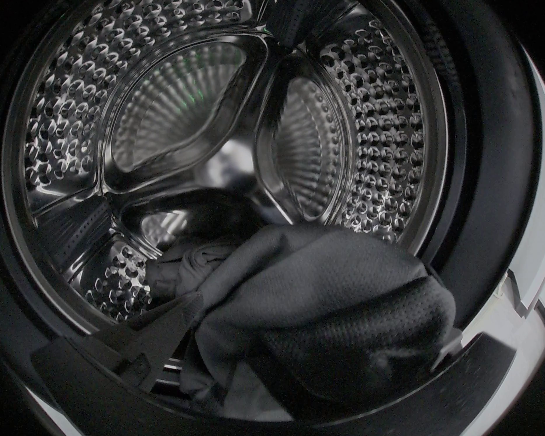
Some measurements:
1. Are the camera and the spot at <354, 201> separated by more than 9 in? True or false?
true
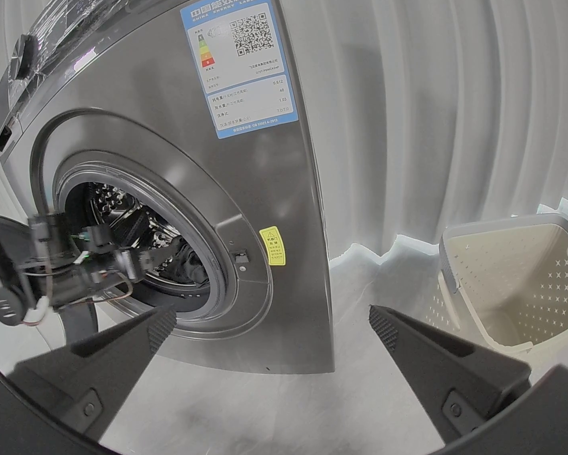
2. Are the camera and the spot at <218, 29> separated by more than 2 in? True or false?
true
